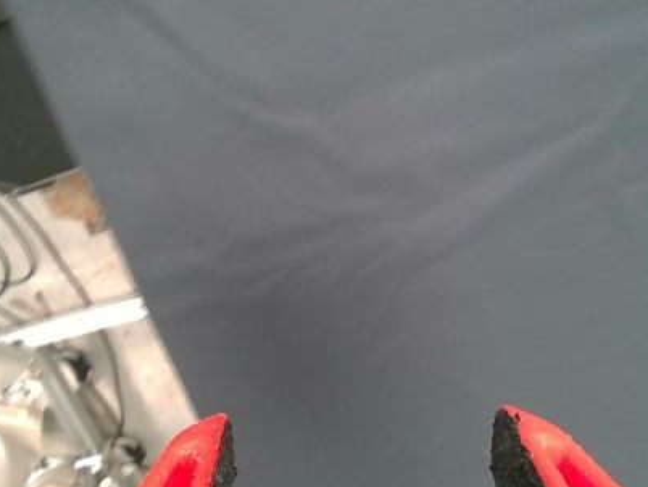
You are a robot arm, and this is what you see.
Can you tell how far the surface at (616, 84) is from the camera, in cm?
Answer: roughly 31.1cm
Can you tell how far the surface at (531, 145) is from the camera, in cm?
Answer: roughly 32.3cm
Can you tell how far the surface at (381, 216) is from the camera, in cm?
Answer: roughly 33.6cm
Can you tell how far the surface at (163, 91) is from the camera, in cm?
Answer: roughly 31.2cm
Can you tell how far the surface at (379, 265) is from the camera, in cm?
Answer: roughly 34.6cm
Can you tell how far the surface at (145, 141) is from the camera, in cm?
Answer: roughly 32.1cm
